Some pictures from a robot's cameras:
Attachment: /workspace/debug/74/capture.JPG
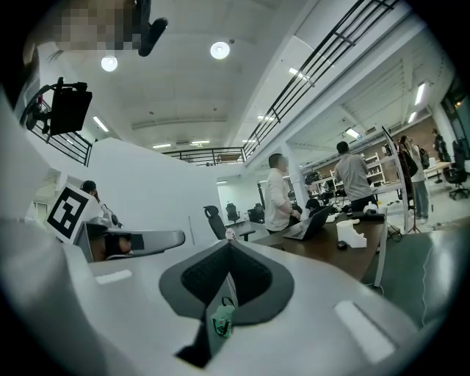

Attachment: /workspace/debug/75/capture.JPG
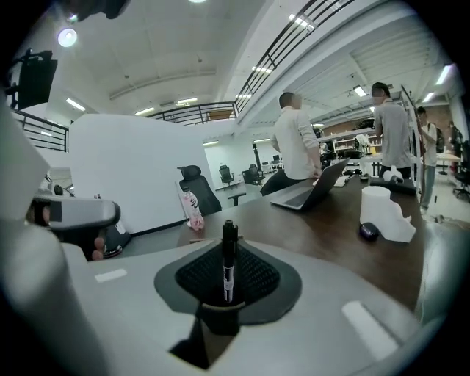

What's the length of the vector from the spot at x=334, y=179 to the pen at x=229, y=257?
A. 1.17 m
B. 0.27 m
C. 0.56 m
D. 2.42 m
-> C
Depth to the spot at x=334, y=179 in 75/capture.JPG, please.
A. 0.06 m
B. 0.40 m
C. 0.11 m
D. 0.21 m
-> B
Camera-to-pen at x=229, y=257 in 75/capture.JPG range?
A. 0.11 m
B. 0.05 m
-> A
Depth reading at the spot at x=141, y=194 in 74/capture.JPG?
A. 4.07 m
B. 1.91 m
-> B
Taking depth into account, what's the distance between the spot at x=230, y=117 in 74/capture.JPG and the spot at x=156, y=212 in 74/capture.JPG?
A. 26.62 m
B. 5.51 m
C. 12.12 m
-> B
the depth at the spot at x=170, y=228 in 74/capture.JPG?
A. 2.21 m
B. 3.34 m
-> A
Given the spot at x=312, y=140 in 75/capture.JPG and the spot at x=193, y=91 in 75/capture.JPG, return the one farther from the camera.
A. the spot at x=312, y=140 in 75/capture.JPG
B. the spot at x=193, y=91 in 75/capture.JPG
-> B
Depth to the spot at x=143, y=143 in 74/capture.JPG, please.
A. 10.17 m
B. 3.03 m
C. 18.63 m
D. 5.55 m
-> D
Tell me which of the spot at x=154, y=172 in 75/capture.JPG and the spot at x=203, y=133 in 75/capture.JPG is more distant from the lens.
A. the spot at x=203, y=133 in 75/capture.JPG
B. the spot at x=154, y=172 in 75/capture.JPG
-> A
